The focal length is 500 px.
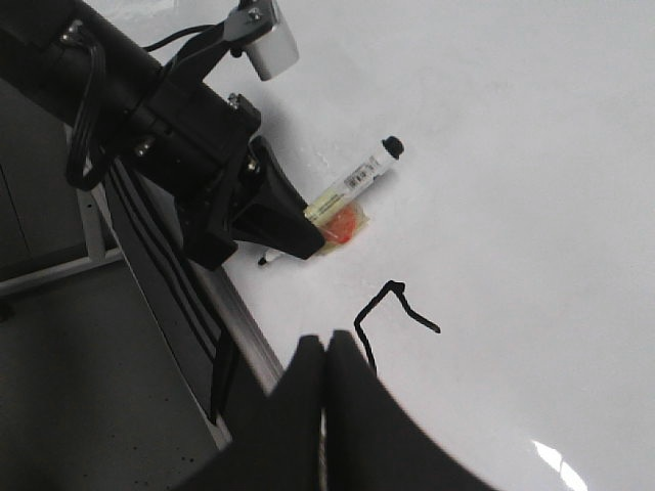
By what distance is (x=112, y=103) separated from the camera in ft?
0.787

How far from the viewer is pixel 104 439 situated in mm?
1112

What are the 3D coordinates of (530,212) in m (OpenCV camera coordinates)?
(0.115, -0.013, 0.292)

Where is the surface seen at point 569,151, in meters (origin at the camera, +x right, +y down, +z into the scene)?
(0.136, -0.047, 0.289)

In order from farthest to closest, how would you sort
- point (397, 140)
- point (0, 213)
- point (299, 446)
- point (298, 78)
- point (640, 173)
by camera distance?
1. point (0, 213)
2. point (298, 78)
3. point (397, 140)
4. point (640, 173)
5. point (299, 446)

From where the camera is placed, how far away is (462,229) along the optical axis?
308mm

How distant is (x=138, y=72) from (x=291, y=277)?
169 millimetres

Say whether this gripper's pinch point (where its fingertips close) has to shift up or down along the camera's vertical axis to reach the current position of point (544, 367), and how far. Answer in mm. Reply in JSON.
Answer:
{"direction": "down", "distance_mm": 39}

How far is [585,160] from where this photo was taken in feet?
0.931

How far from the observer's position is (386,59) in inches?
14.13

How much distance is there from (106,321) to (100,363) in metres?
0.101

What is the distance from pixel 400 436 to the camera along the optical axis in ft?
0.239

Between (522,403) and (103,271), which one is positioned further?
(103,271)

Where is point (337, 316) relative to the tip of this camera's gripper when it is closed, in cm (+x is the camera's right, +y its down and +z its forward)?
(0.3, 2.3, 21.6)

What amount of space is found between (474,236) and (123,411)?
3.532 ft

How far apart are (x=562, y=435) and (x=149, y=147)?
25.7 centimetres

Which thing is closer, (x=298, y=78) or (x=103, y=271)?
(x=298, y=78)

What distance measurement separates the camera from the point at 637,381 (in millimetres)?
251

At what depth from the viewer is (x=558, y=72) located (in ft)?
0.988

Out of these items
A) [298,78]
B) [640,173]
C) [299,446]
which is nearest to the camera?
[299,446]

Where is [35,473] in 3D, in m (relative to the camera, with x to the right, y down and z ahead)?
(-0.637, 0.512, 1.083)

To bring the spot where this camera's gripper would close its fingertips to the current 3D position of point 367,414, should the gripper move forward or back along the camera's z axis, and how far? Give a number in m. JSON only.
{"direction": "back", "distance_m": 0.038}

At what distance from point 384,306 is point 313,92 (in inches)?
6.81

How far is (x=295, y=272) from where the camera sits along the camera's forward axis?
0.355 meters

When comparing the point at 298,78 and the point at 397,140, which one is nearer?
the point at 397,140

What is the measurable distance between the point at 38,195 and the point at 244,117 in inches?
36.57

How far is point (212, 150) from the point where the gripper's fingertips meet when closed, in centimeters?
17.5
